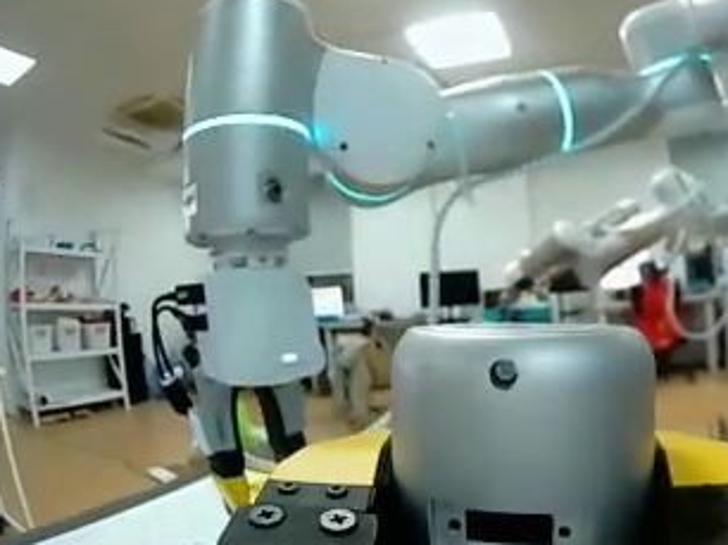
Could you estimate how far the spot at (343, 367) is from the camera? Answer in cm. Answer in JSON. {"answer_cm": 382.9}
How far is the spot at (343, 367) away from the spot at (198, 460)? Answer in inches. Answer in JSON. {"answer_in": 62.4}
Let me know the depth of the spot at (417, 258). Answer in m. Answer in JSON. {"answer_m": 4.920}
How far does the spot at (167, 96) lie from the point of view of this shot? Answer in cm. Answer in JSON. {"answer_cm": 375.7}
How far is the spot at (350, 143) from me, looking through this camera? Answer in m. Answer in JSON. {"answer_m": 0.356}
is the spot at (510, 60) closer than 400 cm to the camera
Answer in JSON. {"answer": true}
